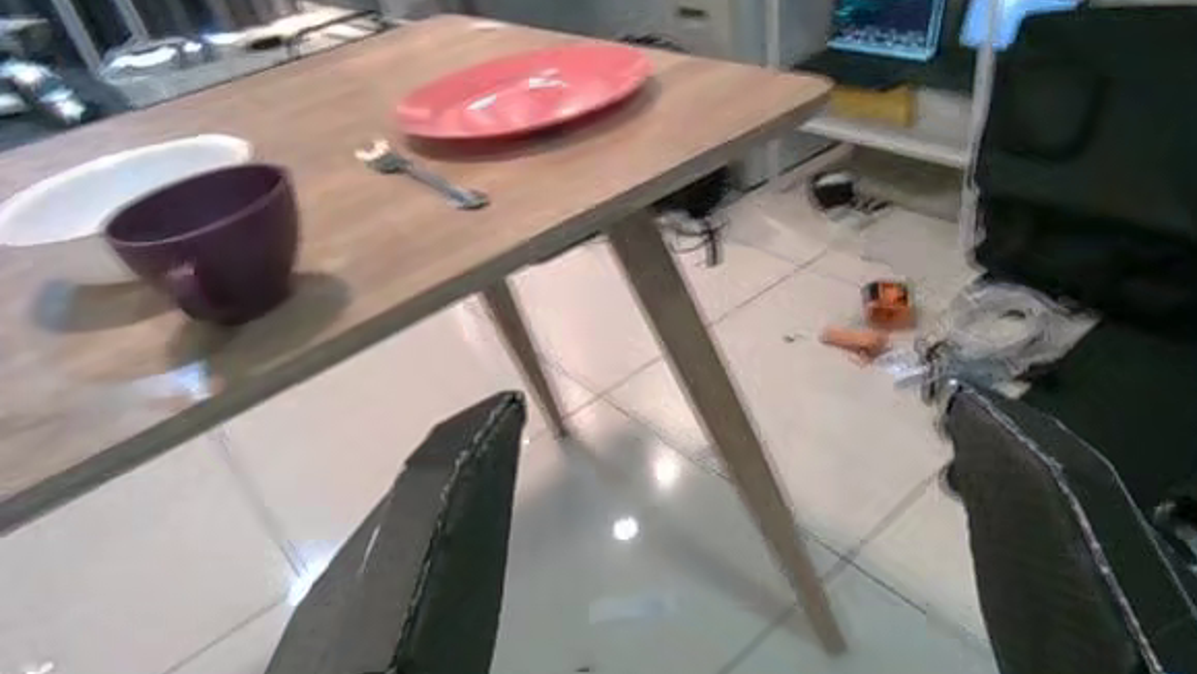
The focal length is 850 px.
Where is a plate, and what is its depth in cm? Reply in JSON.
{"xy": [522, 89], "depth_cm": 75.2}
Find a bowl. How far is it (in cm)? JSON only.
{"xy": [81, 187], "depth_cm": 60.4}
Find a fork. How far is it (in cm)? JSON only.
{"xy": [424, 178], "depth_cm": 60.6}
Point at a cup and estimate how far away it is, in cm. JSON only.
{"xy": [203, 236], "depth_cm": 43.2}
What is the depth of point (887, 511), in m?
1.117
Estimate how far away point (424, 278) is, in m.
0.495
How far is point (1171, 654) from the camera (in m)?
0.066
